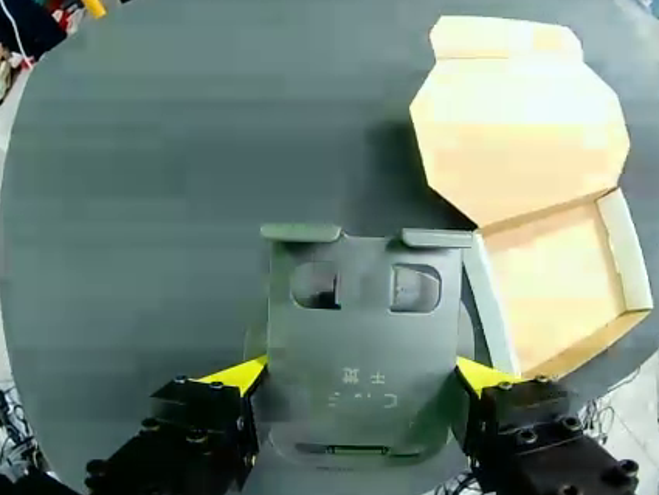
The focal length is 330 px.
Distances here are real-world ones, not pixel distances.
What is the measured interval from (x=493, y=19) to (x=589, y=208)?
22.3 centimetres

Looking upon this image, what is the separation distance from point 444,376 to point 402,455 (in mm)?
33

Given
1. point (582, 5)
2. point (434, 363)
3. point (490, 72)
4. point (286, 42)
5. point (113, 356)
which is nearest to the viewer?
point (434, 363)

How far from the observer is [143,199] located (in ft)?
0.91

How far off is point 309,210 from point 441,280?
191 mm

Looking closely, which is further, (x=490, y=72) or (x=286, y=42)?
(x=286, y=42)

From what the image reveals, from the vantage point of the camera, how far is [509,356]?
21.5 centimetres

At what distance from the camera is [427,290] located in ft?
0.31

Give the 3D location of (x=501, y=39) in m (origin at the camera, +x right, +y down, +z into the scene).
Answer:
(0.142, -0.178, 0.209)

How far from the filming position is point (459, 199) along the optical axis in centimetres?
22.2

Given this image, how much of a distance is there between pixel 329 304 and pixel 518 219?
0.721 feet

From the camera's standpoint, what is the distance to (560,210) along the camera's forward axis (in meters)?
0.26

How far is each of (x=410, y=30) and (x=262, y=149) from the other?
0.22m

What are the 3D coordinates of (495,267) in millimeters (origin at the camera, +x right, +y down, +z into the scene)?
(146, 19, 264)

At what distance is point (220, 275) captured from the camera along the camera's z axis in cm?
26.6

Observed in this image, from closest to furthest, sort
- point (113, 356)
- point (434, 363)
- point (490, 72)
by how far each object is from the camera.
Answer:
point (434, 363) < point (490, 72) < point (113, 356)

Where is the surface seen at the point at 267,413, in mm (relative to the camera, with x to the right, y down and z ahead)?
(-21, 54, 95)

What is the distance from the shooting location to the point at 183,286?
0.27 m

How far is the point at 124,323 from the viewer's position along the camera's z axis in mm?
260

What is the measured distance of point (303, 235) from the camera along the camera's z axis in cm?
9.2

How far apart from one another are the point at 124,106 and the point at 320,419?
0.37 m

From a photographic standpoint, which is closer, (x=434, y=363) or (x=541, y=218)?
(x=434, y=363)

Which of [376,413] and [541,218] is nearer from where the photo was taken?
[376,413]
